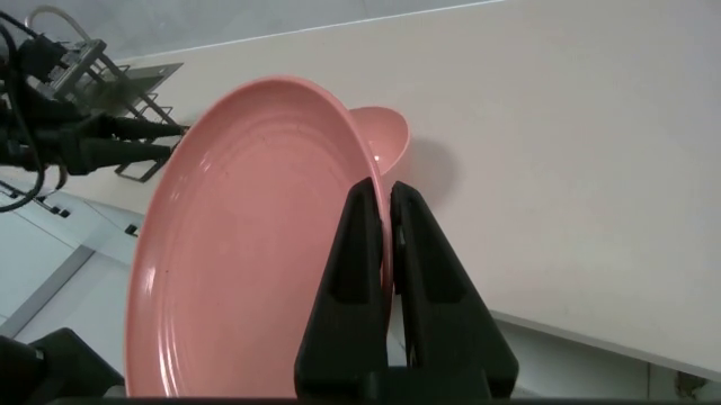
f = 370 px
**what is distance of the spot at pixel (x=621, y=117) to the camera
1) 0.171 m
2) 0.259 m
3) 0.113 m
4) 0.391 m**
4

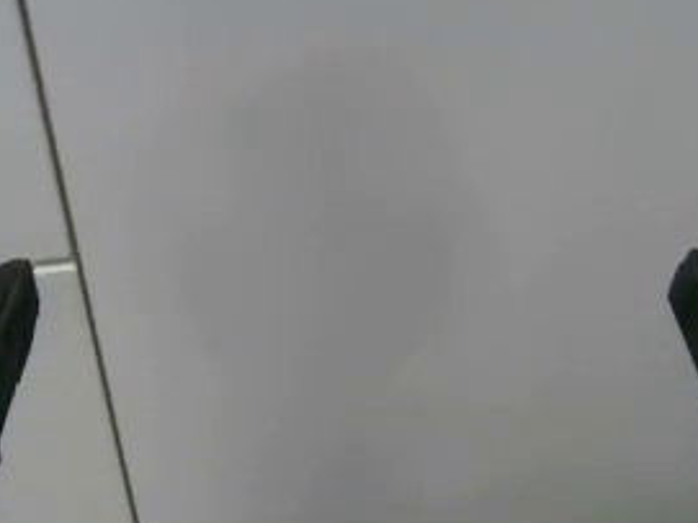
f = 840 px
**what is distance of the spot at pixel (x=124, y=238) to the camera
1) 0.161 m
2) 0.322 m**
2

